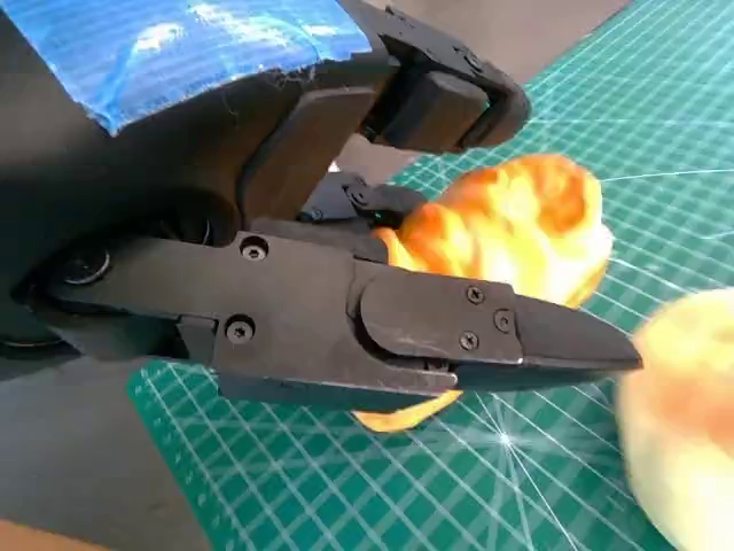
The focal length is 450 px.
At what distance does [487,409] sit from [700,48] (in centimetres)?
25.1

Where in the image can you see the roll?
[516, 225]

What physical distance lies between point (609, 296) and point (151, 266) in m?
0.158

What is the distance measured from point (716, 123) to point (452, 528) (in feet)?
0.722

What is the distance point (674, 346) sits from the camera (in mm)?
112

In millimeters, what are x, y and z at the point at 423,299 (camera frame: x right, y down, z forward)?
(10, 4, 79)

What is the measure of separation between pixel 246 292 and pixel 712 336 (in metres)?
0.110

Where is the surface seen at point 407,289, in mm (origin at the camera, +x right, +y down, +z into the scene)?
(7, 2, 78)

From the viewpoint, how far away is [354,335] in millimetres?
72

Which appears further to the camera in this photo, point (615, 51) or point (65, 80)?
point (615, 51)

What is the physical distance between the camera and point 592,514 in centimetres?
12.2

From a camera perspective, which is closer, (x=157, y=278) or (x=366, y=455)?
(x=157, y=278)

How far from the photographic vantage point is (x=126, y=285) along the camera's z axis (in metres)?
0.061

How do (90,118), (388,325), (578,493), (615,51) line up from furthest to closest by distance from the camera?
(615,51)
(578,493)
(388,325)
(90,118)

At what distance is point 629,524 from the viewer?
120 millimetres

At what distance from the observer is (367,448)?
5.81 inches

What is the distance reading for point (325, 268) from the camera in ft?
0.244

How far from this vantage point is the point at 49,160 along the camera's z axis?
0.049 metres
